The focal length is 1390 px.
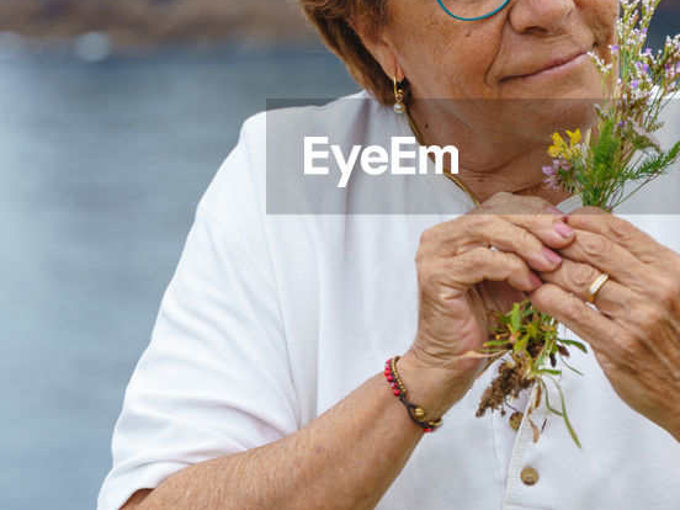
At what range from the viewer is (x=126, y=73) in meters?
60.9

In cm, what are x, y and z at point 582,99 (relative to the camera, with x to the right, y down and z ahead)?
(36, -23, 204)

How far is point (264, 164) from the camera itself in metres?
2.22

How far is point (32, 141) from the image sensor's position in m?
52.4

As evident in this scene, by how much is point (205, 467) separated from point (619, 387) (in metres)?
0.57

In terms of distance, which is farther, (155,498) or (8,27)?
(8,27)

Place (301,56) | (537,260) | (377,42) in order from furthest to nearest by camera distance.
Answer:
(301,56)
(377,42)
(537,260)

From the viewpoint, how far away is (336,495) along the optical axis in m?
1.83

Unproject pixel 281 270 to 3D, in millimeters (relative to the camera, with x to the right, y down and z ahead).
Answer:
(-86, 22, 2117)

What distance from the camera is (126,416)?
6.73 feet

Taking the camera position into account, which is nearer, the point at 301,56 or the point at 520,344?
the point at 520,344

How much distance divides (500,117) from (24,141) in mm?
51822

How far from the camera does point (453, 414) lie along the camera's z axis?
2075 millimetres

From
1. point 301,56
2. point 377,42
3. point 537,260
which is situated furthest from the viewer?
point 301,56

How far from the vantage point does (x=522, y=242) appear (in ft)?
5.85

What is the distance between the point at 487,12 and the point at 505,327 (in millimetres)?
476

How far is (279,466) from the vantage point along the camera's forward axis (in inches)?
73.3

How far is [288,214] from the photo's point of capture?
2.18m

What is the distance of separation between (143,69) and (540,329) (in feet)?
199

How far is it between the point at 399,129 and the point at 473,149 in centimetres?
16

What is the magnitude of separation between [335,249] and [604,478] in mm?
529

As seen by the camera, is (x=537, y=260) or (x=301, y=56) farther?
(x=301, y=56)

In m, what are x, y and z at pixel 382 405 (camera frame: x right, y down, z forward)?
(0.06, 0.19, 1.83)
